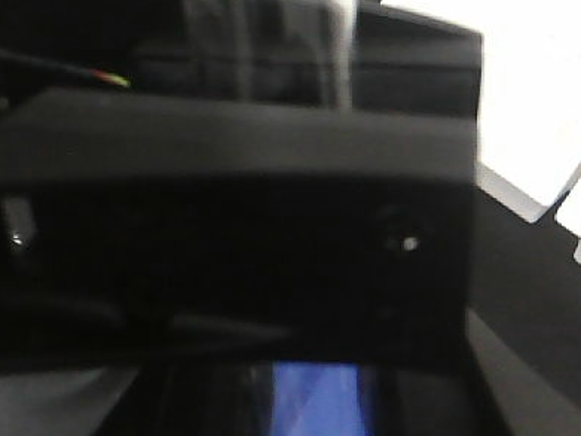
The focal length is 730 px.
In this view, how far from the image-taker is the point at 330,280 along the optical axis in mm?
69

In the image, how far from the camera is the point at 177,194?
0.207ft

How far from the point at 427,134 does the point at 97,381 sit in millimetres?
384

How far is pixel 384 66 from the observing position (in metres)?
0.096

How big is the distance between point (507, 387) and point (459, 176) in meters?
0.032

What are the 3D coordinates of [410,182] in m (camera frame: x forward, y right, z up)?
(0.061, 0.010, 0.003)

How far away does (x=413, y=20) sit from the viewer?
0.354ft

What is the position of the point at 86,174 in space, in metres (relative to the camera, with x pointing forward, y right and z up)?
(0.063, -0.017, 0.004)

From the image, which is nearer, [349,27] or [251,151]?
[251,151]

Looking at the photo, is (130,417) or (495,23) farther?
(495,23)

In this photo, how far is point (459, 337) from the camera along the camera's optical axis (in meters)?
0.070

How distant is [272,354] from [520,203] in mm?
358

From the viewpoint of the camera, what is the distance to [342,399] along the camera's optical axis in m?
0.103

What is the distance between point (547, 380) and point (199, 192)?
0.384 metres

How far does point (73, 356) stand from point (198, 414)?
1.6 cm

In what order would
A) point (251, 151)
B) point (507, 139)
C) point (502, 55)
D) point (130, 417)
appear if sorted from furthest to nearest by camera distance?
point (502, 55) > point (507, 139) > point (130, 417) > point (251, 151)

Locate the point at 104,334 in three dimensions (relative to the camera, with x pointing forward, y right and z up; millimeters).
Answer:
(76, -19, -12)

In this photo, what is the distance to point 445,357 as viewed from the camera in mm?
70

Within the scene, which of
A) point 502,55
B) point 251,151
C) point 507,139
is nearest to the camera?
point 251,151

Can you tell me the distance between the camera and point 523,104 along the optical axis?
458mm

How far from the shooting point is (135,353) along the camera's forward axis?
0.078m

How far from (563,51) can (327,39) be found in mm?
462

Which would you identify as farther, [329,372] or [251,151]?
[329,372]
